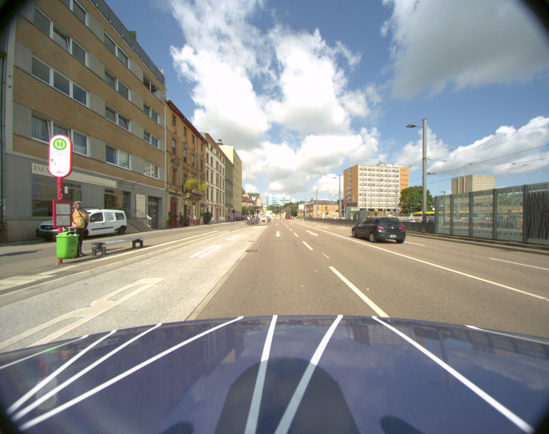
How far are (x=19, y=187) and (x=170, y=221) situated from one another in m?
13.4

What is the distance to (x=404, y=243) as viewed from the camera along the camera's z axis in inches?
358

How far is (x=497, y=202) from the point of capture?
983 centimetres

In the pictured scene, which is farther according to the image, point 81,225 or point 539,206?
point 539,206

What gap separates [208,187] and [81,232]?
105ft

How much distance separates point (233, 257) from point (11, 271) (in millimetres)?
6343

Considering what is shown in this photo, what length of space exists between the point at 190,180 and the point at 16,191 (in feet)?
57.3

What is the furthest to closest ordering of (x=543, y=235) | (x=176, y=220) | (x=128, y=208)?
1. (x=176, y=220)
2. (x=128, y=208)
3. (x=543, y=235)

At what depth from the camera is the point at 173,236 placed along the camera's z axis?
47.9 ft

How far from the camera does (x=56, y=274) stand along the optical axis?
497 cm

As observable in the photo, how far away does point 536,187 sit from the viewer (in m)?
8.26

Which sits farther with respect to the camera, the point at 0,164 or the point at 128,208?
the point at 128,208

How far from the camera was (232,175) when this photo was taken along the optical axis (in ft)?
187

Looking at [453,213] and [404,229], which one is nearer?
[404,229]

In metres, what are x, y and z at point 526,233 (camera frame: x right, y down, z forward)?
(11.28, 0.66, 8.66)

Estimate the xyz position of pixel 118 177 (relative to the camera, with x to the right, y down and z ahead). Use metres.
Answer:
(-13.05, -3.48, 16.06)

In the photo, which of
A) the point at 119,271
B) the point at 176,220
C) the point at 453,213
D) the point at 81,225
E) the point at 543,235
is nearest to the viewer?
the point at 119,271

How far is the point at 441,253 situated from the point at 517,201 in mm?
4502

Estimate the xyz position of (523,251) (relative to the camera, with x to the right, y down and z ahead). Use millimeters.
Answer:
(11103, 1437, 8639)

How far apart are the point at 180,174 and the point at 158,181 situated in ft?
15.7

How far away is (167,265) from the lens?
6.44 meters

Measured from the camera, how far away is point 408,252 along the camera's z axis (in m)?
8.71

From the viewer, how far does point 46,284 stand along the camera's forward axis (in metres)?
4.17
